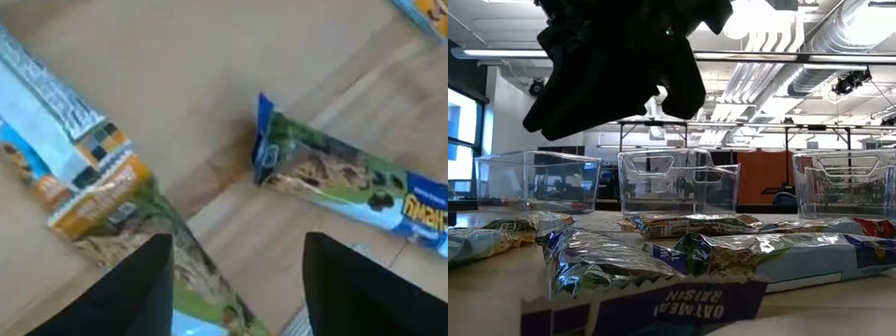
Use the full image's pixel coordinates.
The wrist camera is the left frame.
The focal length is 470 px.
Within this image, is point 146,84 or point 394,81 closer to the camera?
point 146,84

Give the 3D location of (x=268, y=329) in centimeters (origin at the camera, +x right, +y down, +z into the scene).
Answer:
(1.9, 6.8, 19.9)

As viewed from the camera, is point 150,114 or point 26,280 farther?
point 150,114

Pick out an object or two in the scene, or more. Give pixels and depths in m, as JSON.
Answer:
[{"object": "blue-ended bar", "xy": [358, 185], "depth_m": 0.219}, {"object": "green-and-blue bar", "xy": [221, 329], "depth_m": 0.171}]

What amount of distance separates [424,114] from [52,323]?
0.258 metres

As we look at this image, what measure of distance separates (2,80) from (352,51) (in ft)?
0.606

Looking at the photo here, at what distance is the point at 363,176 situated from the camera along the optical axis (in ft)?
0.728

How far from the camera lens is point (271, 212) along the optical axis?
0.214 m

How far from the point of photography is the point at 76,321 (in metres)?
0.065

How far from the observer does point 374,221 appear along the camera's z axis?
8.96 inches

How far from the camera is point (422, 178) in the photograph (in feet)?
0.791

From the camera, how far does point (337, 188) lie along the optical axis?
0.216 metres

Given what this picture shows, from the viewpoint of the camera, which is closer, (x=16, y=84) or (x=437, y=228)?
(x=16, y=84)

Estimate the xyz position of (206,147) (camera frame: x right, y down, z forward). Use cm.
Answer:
(-0.8, -0.9, 20.8)

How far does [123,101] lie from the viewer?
0.196 metres

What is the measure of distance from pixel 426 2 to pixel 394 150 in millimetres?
98

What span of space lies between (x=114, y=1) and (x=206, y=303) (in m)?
0.137

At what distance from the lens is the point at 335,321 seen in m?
0.085
